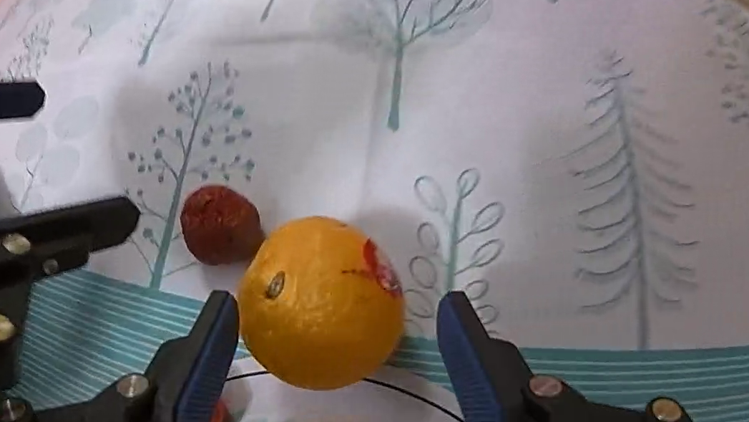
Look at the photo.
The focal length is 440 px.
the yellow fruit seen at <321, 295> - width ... 0.050 meters
